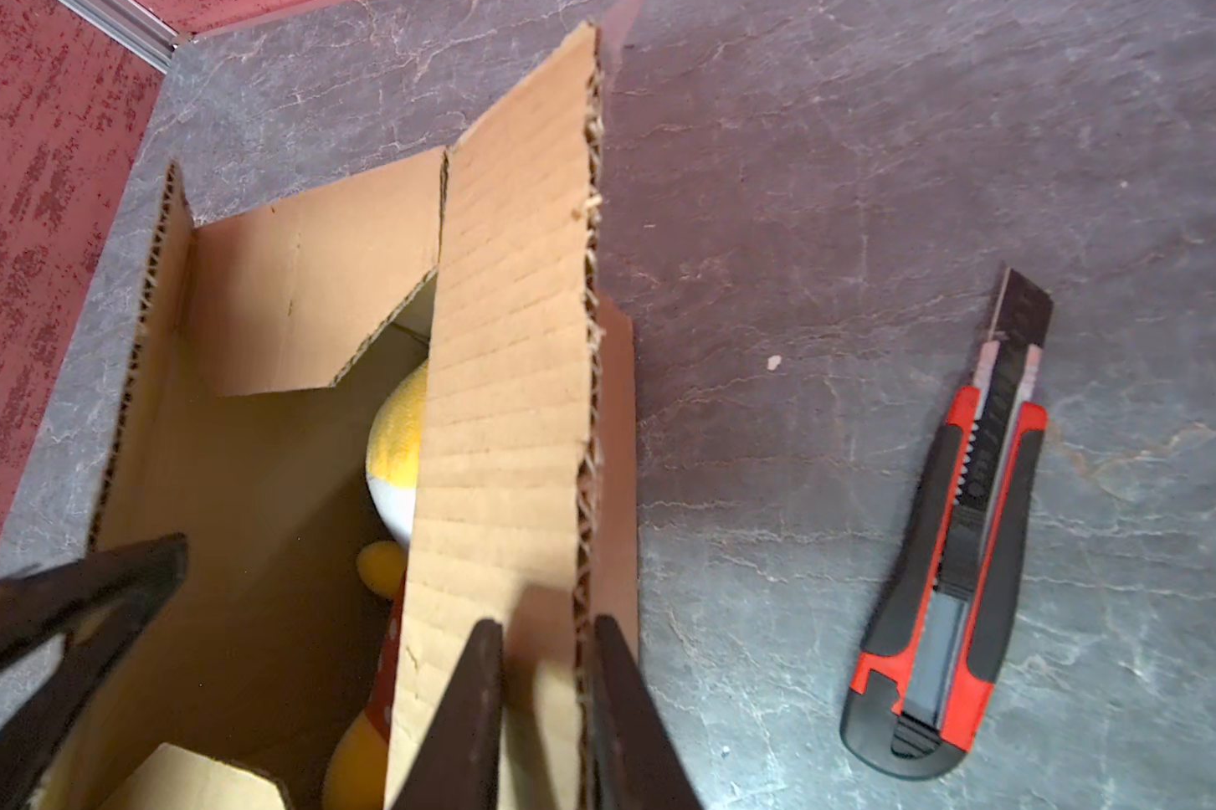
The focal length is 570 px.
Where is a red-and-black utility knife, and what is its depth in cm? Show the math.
Pixel: (934, 647)
Edge pixels: (890, 774), (1051, 307)
Apparent span = √((1051 − 890)² + (774 − 307)²) = 494 px
Real span ≈ 17.8 cm
Depth = focal length × real span ÷ apparent span = 570 × 17.8 ÷ 494 = 20.5 cm
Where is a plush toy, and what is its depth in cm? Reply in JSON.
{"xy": [387, 469], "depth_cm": 22.9}
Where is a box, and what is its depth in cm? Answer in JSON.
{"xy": [438, 256], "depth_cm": 15.8}
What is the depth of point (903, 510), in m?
0.235
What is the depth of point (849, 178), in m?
0.279
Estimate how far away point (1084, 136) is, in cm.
24.1
